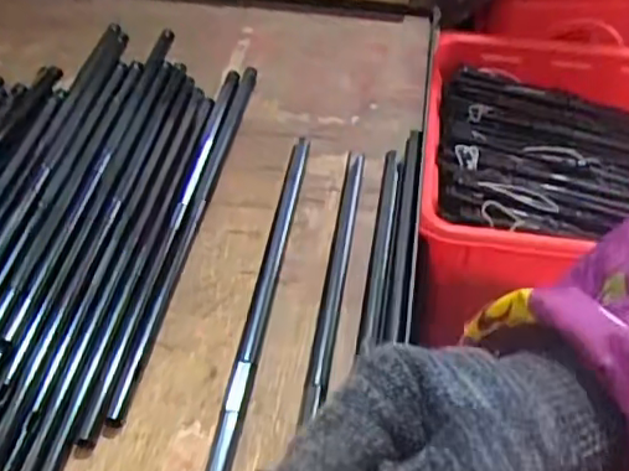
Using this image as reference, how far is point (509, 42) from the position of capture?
1.17 meters

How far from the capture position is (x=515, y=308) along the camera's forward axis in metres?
0.26

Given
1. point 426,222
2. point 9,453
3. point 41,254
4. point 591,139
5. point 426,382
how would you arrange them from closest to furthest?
point 426,382, point 9,453, point 41,254, point 426,222, point 591,139

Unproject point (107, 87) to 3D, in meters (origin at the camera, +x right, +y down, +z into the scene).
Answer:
(-0.148, -0.106, 0.522)

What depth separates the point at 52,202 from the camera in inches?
17.05

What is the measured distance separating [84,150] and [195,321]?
14.8cm

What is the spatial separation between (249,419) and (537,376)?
0.540 feet

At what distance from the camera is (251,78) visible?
57.1 cm

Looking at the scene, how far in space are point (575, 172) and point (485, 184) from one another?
0.18m

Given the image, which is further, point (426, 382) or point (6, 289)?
point (6, 289)

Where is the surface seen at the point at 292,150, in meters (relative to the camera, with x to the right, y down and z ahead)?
(-0.015, -0.059, 0.501)

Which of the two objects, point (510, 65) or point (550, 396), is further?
point (510, 65)

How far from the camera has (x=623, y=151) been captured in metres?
1.10

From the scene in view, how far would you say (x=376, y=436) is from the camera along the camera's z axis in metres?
0.22

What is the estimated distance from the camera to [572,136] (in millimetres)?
1104

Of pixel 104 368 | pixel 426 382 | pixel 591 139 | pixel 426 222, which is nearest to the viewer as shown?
pixel 426 382

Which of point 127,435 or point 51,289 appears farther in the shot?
point 51,289

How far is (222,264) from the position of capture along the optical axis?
43.1cm

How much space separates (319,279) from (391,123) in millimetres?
181

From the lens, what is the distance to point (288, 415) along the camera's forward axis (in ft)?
1.15

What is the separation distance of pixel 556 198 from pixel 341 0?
0.47 metres

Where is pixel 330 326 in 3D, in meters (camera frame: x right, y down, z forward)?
(0.009, 0.050, 0.399)

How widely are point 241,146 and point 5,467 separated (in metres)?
0.27
